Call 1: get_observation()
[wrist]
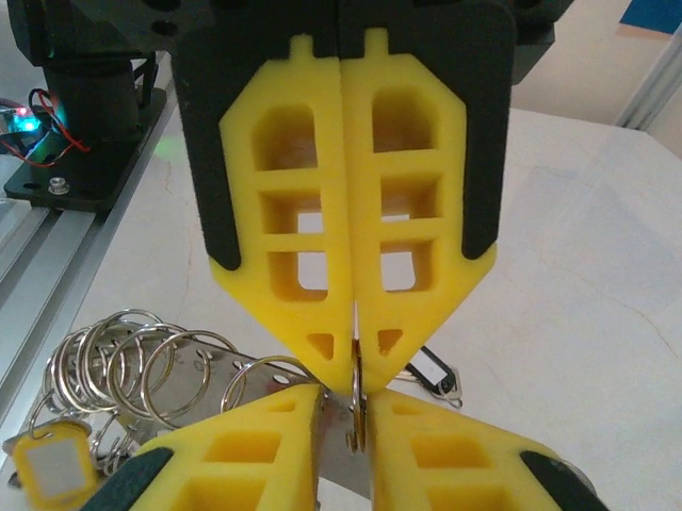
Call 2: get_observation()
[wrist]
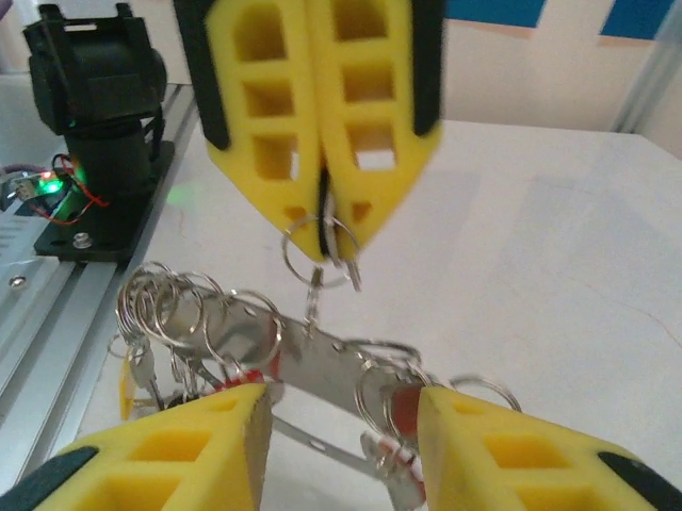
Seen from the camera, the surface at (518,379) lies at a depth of 0.278 m.
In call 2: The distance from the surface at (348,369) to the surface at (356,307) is 0.200 m.
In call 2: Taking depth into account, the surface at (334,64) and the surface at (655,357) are 0.342 m apart.
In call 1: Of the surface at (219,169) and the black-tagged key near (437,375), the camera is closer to the surface at (219,169).
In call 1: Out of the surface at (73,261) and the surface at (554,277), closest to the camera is the surface at (73,261).
